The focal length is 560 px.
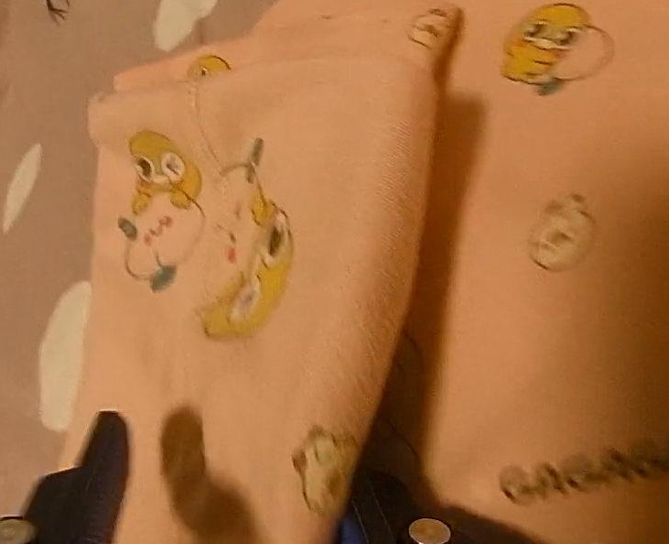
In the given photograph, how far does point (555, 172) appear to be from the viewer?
0.100m

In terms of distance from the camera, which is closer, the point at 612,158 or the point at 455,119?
the point at 612,158

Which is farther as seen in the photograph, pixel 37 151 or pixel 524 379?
pixel 37 151

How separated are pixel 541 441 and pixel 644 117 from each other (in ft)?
0.197

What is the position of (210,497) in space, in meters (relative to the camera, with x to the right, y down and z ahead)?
(-0.025, 0.049, 0.112)

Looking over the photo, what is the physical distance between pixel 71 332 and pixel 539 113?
211 mm

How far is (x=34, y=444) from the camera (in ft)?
0.735

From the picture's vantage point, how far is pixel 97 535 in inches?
3.15

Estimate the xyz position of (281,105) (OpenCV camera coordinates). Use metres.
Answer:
(-0.012, -0.039, 0.128)

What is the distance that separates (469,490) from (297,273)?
0.054m

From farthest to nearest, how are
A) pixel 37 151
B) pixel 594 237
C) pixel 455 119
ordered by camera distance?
pixel 37 151, pixel 455 119, pixel 594 237

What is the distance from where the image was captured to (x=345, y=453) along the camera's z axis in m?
0.097

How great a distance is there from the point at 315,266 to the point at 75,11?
1.045 feet

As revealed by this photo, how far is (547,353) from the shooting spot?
93 mm

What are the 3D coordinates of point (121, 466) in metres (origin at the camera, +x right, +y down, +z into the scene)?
(-0.040, 0.037, 0.097)

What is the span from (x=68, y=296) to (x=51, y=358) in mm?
31

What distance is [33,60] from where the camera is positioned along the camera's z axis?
359 mm

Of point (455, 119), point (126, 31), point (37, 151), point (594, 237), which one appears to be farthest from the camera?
point (37, 151)

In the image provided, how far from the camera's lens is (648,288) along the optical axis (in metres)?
0.084

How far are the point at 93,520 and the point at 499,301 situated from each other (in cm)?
8.0

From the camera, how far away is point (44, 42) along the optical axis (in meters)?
0.350

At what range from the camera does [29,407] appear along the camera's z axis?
0.238 meters
